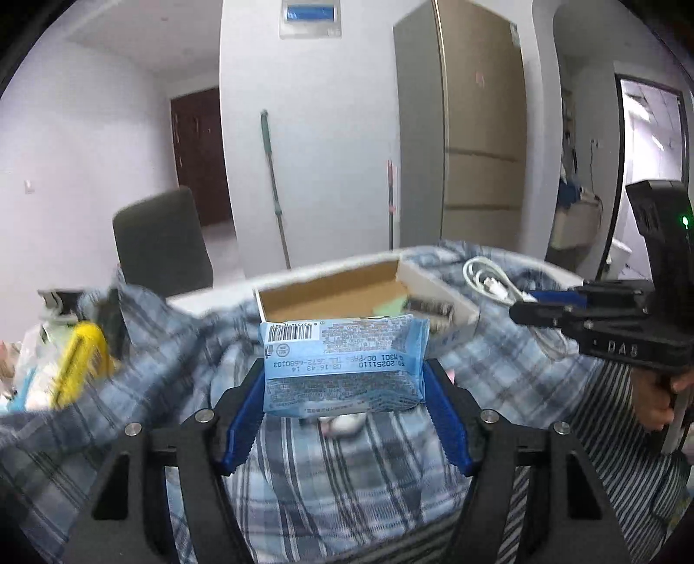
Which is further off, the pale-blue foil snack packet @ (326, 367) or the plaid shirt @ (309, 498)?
That's the plaid shirt.
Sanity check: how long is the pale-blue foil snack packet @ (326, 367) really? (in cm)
6.8 cm or so.
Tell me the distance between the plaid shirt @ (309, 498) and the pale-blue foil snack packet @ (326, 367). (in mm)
About 144 mm.
